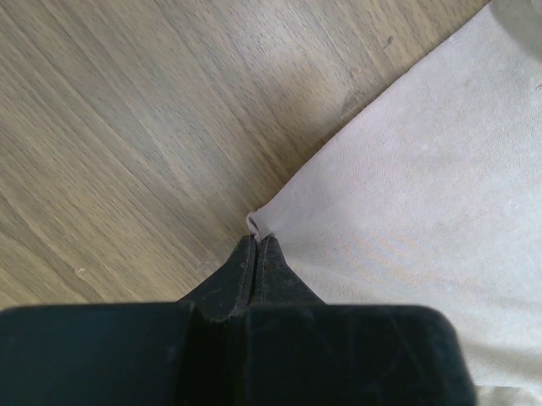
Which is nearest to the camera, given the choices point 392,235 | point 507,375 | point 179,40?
point 179,40

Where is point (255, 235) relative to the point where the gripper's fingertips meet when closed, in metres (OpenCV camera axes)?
(-0.002, -0.003, 0.003)

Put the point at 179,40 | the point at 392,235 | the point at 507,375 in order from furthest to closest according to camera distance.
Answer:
the point at 507,375, the point at 392,235, the point at 179,40

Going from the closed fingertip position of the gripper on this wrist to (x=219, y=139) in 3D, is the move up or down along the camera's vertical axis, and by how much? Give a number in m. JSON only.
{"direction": "up", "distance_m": 0.046}

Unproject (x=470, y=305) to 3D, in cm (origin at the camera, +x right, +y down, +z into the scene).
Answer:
(9.8, 4.9, 16.3)

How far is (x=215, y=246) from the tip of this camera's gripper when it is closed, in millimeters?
24

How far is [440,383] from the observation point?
0.030m

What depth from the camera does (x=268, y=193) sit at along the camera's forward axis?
5.92 inches

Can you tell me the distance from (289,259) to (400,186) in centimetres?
6.0

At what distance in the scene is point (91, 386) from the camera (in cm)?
3.0

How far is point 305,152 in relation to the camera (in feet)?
0.474

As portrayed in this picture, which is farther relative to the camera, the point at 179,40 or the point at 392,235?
the point at 392,235

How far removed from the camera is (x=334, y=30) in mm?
130

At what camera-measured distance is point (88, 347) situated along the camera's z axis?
0.105 ft

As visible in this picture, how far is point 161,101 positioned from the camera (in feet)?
0.455

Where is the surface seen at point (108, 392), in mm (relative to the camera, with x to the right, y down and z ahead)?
(-15, 17, 30)

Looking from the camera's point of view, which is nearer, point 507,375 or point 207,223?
point 207,223

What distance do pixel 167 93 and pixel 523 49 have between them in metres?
0.143

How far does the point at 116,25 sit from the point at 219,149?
2.46 inches

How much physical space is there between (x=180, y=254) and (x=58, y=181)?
0.064m

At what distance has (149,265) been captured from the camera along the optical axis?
16.2 centimetres

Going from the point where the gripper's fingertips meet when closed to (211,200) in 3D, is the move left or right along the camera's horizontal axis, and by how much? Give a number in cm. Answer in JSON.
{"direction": "left", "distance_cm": 2.3}

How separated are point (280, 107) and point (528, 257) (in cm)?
13.5

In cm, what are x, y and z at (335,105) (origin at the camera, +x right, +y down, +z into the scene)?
(2.6, -4.3, 13.8)

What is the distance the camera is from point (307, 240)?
153mm

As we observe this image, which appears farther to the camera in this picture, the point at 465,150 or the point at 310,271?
the point at 310,271

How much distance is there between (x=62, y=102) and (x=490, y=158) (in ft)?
0.603
